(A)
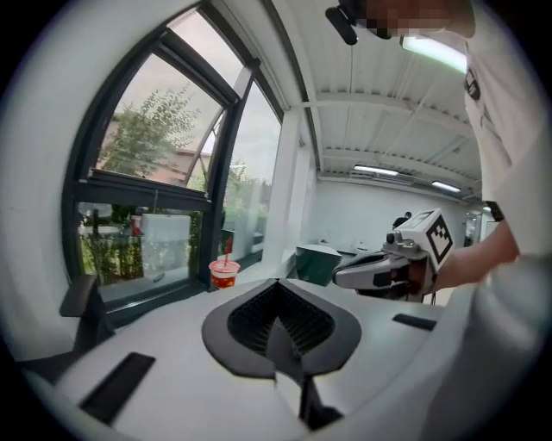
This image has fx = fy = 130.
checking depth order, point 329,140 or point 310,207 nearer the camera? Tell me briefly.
Point 329,140, it seems.
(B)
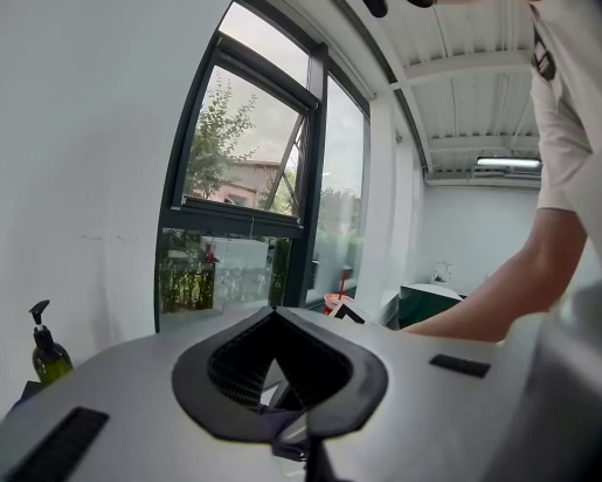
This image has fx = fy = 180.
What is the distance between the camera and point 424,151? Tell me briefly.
Looks like 2.65 meters.
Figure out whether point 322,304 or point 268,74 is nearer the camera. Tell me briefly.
Pretty sure it's point 268,74.
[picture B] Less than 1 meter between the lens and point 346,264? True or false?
False
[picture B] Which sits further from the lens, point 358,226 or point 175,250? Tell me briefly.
Point 358,226 is farther.
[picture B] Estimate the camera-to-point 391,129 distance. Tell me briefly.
1.42 meters.
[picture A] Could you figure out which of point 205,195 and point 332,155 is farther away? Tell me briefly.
Point 332,155 is more distant.
